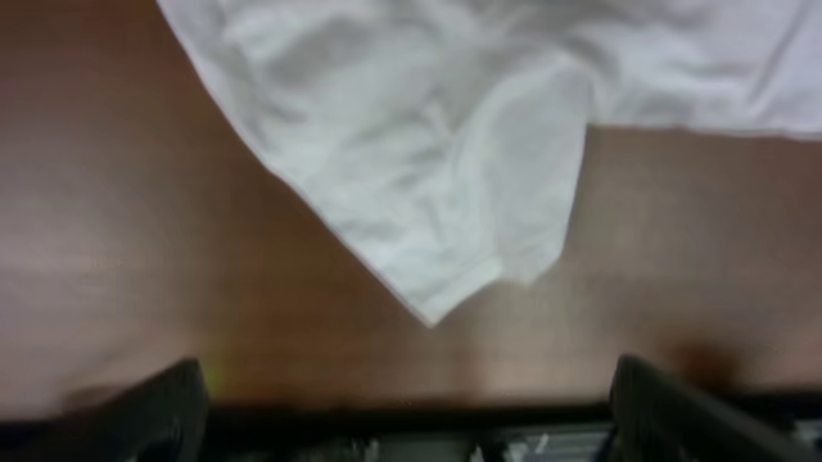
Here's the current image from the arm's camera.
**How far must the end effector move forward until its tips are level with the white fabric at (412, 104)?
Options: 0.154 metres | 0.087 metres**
0.154 metres

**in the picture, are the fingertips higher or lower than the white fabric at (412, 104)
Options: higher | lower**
lower

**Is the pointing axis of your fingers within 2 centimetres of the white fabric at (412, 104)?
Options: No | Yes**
No

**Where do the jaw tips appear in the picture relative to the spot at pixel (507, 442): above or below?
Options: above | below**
above

